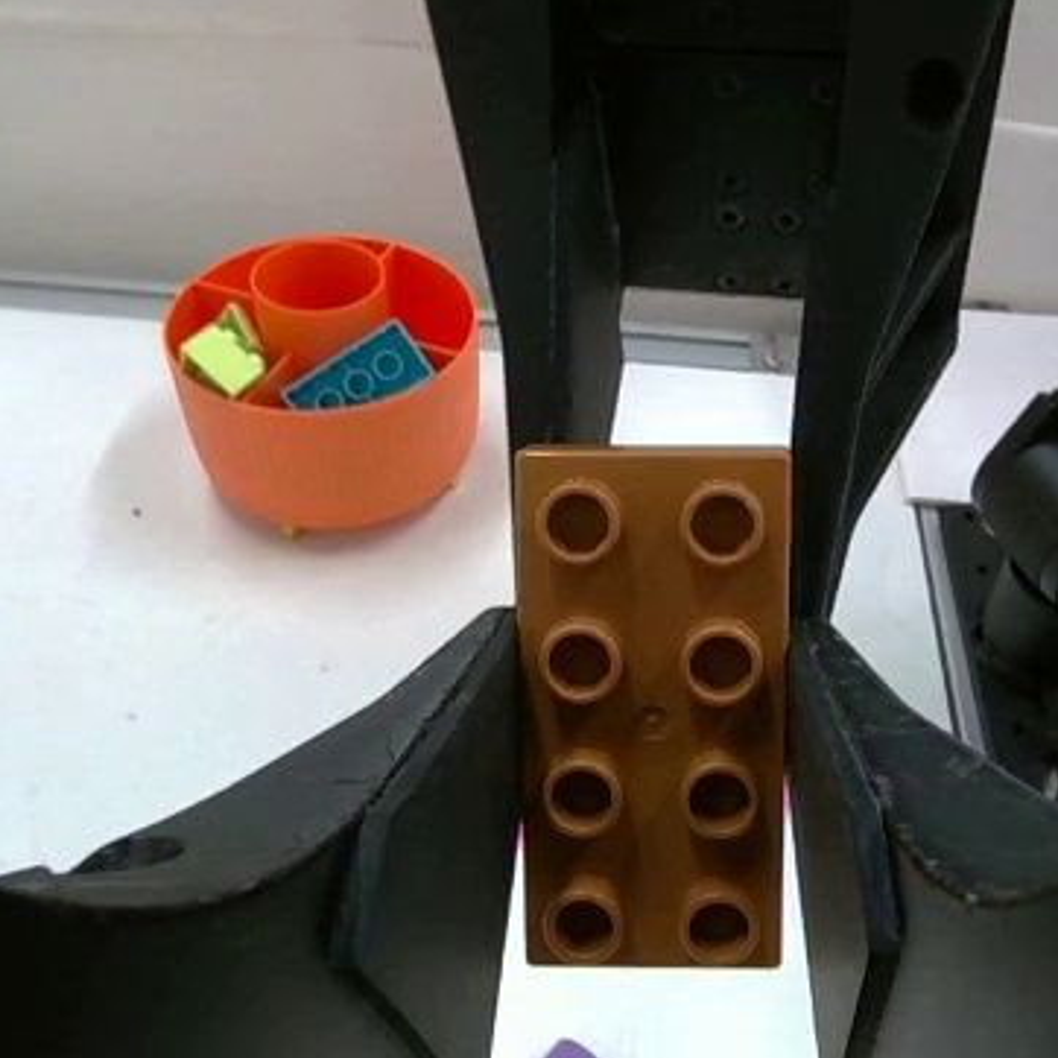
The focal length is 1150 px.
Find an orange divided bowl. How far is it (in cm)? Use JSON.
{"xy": [343, 448], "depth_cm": 52.8}
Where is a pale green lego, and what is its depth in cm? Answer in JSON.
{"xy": [226, 355], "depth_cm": 51.1}
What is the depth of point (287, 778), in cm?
8.9
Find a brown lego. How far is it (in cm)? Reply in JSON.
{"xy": [653, 711], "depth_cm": 13.7}
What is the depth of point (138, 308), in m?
0.72
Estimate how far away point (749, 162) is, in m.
0.18
